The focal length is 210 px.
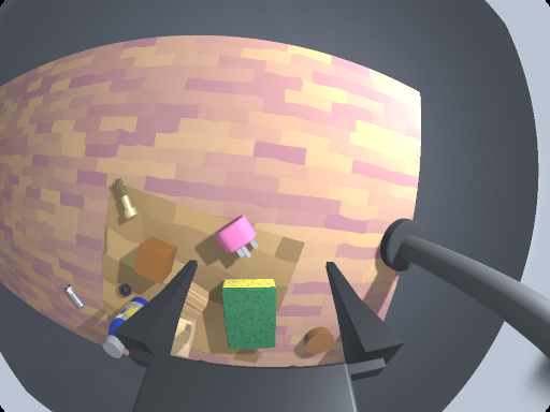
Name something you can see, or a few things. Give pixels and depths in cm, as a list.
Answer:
- cube (194, 303): 24.4 cm
- cap (318, 340): 29.9 cm
- sponge (249, 312): 26.1 cm
- bolt (126, 200): 24.0 cm
- nut (126, 288): 25.6 cm
- plug (236, 236): 24.6 cm

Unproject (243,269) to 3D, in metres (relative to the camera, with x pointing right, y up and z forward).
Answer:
(-0.045, -0.090, 0.286)

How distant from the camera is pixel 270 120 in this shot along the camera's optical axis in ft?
0.885

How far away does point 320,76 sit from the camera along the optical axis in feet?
0.888

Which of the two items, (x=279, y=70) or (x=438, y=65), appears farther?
(x=438, y=65)

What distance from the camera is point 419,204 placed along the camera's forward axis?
3.416 feet

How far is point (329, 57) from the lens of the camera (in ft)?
0.880

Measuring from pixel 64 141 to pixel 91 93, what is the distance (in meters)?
0.095

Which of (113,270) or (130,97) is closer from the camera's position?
(130,97)

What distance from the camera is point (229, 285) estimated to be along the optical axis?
26.3 centimetres

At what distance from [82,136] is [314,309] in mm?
478

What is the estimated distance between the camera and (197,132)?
0.849 feet

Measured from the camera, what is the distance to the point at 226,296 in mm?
255

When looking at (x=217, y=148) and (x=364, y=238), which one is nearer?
(x=217, y=148)

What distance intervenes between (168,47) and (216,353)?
51.2cm

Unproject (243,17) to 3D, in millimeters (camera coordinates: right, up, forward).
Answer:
(-168, 1001, 799)

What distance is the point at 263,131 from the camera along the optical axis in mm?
270

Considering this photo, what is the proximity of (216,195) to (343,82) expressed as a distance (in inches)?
10.02
